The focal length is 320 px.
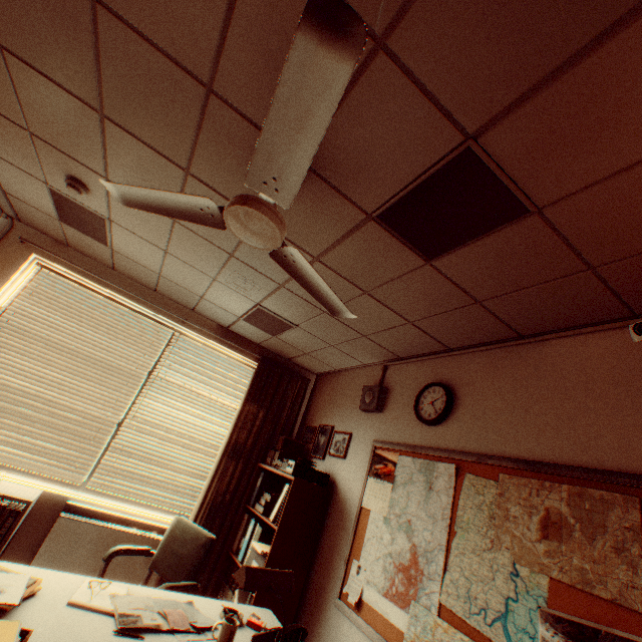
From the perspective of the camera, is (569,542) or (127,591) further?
(127,591)

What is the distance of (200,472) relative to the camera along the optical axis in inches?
170

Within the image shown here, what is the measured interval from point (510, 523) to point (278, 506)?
2.32 meters

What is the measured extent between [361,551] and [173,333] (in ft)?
11.6

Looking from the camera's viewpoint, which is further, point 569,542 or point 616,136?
point 569,542

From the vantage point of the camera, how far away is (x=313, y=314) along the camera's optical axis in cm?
344

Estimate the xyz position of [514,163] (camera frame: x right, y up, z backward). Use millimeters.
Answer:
(868, 710, -1442)

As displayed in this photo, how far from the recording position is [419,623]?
2168mm

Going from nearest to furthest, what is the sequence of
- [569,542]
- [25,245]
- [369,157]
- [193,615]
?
[369,157] → [569,542] → [193,615] → [25,245]

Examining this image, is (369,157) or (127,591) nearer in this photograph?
(369,157)

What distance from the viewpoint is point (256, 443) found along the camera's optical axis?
14.7ft

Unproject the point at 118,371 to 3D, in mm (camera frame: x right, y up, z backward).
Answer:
(-2590, -649, -4113)

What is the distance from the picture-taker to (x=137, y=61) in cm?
160

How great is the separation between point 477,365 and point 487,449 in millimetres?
729

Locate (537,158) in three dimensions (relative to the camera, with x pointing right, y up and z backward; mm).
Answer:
(941, 705, -1397)

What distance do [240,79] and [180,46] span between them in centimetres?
29

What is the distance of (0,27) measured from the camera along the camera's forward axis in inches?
66.1

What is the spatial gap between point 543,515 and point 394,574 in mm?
1262

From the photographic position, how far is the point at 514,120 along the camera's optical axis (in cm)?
130

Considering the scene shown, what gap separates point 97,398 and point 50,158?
2701mm

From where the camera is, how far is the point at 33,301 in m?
3.85

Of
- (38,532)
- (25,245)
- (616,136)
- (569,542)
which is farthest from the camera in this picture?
(25,245)

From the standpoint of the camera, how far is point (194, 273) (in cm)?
351
